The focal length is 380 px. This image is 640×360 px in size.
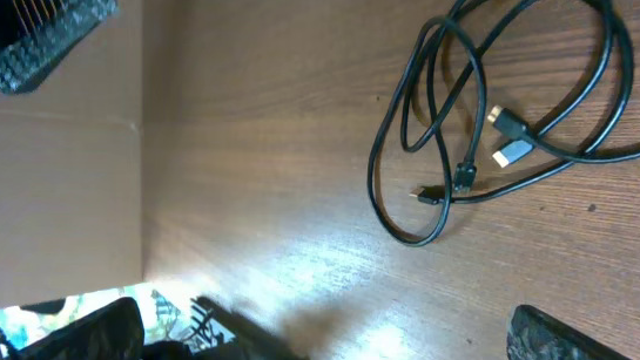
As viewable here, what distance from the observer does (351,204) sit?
410mm

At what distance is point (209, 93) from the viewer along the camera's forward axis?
0.668 m

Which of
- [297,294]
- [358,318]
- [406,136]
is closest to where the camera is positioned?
[406,136]

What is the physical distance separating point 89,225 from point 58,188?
0.108m

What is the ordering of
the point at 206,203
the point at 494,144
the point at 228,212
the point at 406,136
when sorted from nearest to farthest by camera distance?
the point at 494,144, the point at 406,136, the point at 228,212, the point at 206,203

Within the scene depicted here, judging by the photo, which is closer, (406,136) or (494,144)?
(494,144)

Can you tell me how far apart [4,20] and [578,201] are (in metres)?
0.344

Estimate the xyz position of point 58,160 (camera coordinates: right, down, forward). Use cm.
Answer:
(-57.8, -4.4, 84.9)

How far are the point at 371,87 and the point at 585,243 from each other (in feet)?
0.758

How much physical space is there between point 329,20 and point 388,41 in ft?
0.316

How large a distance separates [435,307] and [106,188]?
0.846m

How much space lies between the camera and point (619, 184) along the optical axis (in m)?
0.232

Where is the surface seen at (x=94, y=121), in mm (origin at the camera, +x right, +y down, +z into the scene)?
(-521, -136, 890)

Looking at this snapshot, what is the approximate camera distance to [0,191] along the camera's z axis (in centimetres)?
78.8

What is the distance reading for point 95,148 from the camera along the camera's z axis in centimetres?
89.4

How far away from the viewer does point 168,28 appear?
2.682 ft

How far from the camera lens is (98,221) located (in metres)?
0.905

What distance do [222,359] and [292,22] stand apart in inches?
17.59

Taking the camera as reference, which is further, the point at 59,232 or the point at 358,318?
the point at 59,232

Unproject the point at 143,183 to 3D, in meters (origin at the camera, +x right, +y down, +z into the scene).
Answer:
(-0.438, 0.009, 0.958)

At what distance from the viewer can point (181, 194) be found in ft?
2.536

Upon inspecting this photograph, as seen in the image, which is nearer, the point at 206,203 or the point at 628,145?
the point at 628,145

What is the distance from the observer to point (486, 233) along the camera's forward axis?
0.297 metres
